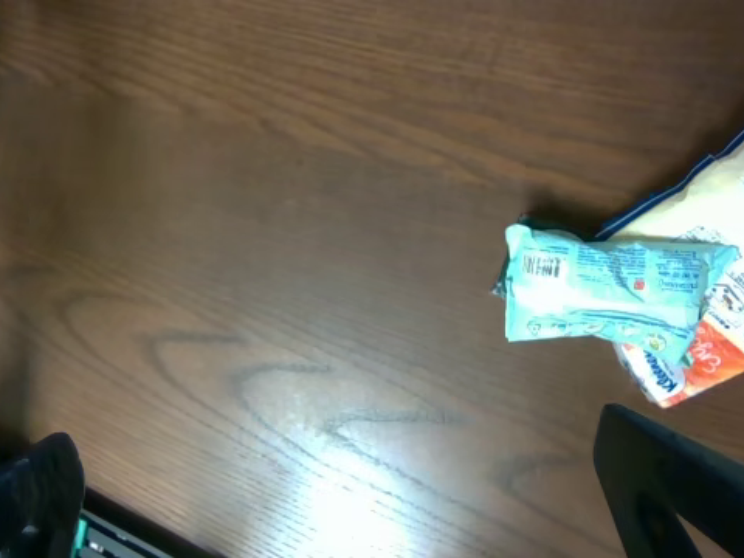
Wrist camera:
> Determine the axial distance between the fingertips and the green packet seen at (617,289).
about 20.6 centimeters
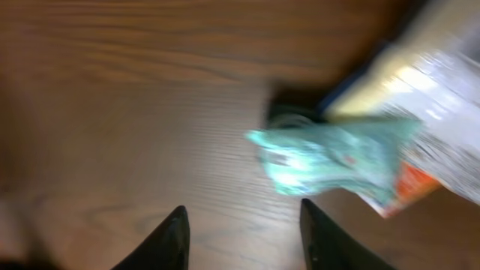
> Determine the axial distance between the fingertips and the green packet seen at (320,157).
about 9.9 centimeters
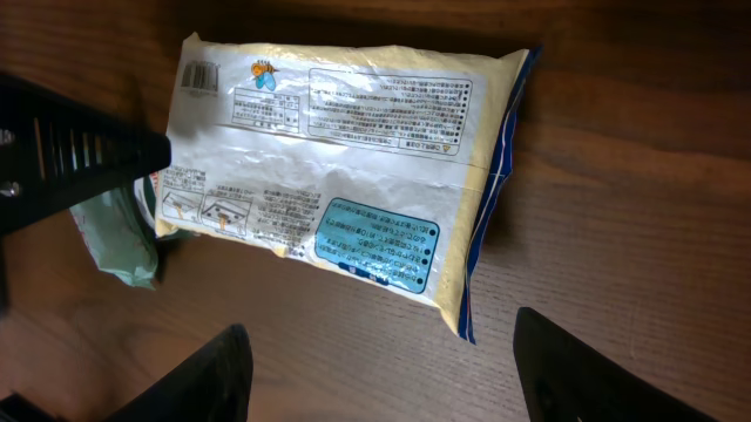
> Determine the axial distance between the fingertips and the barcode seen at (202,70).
about 14.3 centimeters
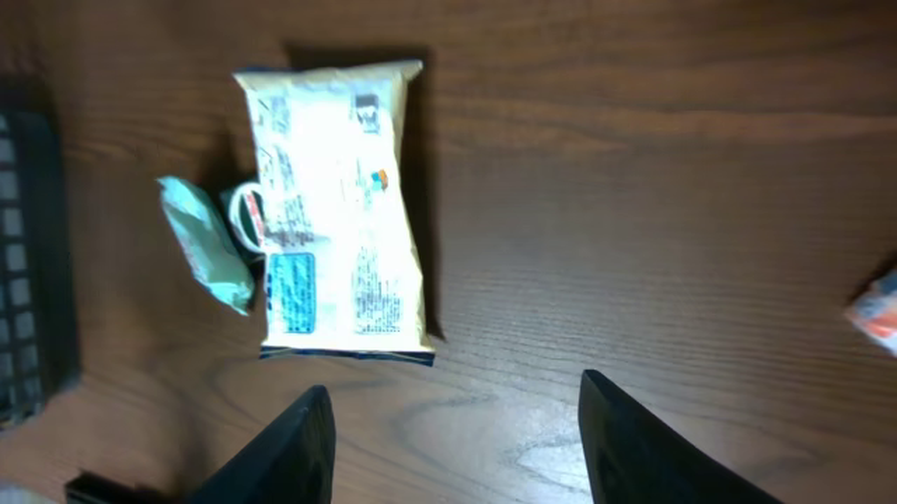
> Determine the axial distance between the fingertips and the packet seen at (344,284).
about 21.4 centimeters
